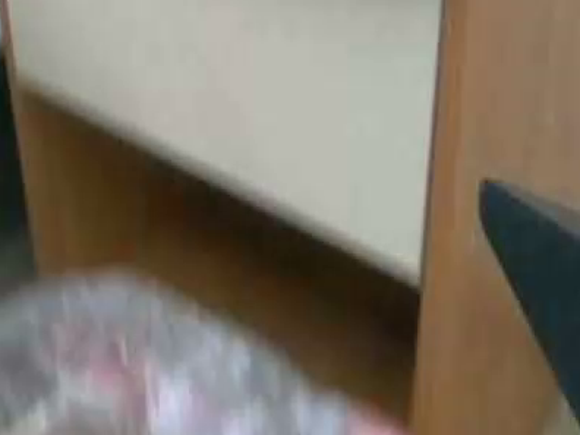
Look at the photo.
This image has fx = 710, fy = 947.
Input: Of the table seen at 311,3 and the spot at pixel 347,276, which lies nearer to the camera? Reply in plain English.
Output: The table seen at 311,3 is in front.
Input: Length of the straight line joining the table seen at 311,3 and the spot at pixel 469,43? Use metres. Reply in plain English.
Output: Approximately 0.082 m.
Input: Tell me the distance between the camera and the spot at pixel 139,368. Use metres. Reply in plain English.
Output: That's 0.356 m.
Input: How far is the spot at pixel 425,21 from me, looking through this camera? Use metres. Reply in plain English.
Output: It's 0.363 m away.
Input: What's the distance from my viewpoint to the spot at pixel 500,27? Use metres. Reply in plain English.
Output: It's roughly 0.397 m from the lens.
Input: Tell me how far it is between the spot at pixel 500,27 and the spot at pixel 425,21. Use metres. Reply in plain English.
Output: The distance is about 0.055 m.
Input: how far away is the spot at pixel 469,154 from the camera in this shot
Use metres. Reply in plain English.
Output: Somewhere near 0.402 m.
